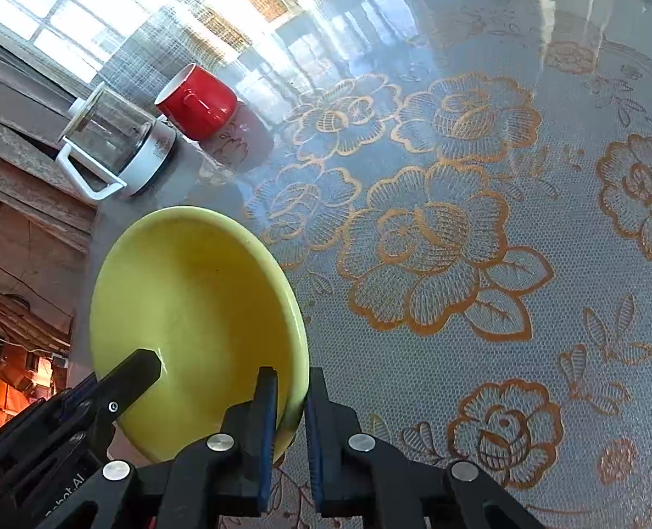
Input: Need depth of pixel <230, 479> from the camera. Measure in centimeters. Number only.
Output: 6.4
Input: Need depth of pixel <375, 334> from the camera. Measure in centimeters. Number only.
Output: 18.2
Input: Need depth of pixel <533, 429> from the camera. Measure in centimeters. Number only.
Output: 11.9
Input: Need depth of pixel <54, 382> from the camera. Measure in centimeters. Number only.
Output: 130.1
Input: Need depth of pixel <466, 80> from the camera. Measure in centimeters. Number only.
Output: 23.2
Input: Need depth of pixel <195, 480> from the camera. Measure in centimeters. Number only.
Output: 5.7
